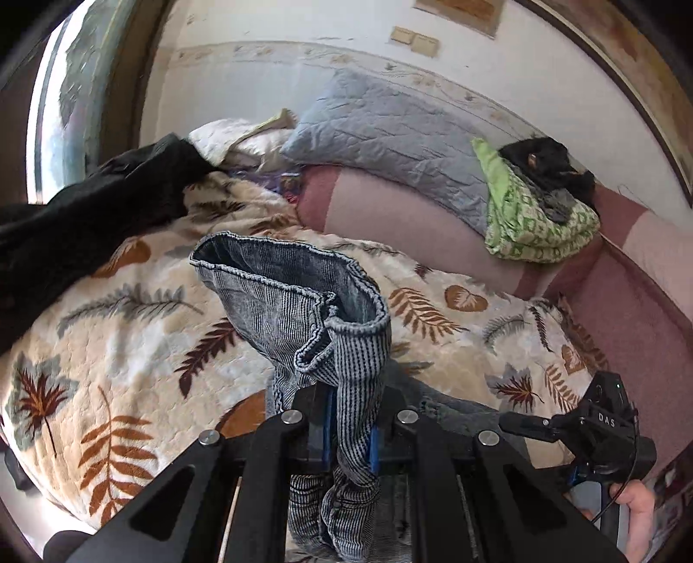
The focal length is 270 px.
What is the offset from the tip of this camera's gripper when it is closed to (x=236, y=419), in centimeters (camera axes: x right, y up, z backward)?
(-10.6, -8.4, -9.5)

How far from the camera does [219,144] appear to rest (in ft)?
1.900

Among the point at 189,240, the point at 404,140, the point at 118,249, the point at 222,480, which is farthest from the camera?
the point at 404,140

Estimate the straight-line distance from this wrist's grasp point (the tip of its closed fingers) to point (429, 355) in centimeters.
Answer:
29.6

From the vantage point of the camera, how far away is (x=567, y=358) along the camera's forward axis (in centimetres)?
49.6

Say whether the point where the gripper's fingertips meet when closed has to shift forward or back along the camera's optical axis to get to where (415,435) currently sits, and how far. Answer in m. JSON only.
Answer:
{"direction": "back", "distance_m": 0.061}

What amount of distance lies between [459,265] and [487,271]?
96mm

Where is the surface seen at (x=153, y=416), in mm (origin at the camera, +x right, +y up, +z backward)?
(-183, -113, -187)

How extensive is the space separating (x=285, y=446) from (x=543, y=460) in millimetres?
409

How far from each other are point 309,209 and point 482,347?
0.531 m

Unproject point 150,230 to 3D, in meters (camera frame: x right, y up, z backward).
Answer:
(-0.364, 0.128, -0.390)

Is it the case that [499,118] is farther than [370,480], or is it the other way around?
[499,118]

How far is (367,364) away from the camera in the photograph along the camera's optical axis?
0.249 feet

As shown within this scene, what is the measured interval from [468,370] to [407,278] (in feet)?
0.845

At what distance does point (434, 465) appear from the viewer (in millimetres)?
56

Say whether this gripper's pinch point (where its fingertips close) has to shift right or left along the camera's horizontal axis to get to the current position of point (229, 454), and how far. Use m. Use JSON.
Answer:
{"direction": "left", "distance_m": 0.035}

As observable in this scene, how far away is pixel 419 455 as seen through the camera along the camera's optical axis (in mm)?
60

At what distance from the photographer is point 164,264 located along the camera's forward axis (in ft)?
1.185

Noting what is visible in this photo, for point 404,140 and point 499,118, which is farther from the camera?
point 499,118

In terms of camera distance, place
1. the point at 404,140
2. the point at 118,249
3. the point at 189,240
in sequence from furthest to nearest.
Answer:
the point at 404,140 → the point at 189,240 → the point at 118,249

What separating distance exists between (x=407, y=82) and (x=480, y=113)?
0.279m

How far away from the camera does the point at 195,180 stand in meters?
0.610

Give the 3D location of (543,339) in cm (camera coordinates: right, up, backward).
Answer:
(50.8, -10.6, -53.7)

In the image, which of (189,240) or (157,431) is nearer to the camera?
(157,431)

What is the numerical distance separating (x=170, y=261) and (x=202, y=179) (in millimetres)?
393

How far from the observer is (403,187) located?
2.140 feet

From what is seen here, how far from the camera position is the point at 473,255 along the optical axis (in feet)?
2.235
